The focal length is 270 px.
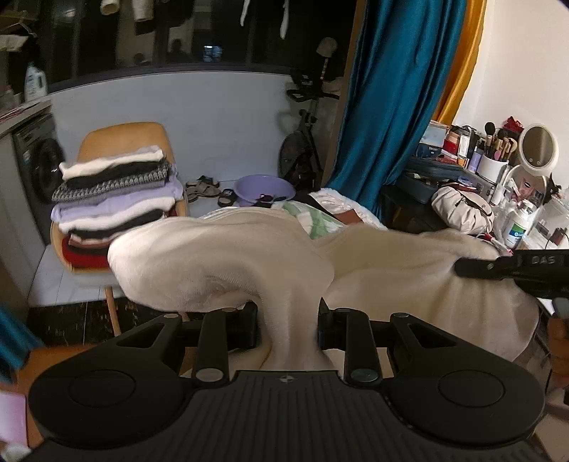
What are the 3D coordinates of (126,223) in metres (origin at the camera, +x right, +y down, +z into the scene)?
(-0.505, -0.042, 0.728)

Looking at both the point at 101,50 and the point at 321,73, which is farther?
the point at 321,73

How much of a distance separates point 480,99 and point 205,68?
1.812 meters

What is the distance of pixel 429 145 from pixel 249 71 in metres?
1.534

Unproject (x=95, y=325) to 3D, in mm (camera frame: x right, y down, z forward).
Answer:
(-903, 422, 968)

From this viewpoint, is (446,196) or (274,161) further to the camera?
(274,161)

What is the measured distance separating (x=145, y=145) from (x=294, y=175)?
1.315 meters

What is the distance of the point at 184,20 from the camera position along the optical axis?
4.431 ft

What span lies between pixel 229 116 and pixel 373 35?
1513 millimetres

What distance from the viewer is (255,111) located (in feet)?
6.388

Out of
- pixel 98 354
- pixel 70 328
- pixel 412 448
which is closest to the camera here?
pixel 412 448

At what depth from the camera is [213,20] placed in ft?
4.719

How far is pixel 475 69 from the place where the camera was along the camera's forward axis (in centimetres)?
79.1

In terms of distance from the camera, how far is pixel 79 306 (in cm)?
102.2

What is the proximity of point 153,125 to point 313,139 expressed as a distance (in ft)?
3.930

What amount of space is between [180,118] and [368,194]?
5.046ft

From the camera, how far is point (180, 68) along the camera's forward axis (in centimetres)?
155.8

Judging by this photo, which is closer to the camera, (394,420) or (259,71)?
(394,420)

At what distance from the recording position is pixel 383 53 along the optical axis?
61.9 centimetres

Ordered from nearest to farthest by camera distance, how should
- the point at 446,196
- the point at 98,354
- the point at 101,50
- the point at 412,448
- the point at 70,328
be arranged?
1. the point at 412,448
2. the point at 98,354
3. the point at 446,196
4. the point at 70,328
5. the point at 101,50

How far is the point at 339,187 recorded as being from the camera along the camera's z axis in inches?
39.62

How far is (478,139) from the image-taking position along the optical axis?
0.825 m

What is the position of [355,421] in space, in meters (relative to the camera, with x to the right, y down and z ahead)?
(0.014, 0.039, 0.044)
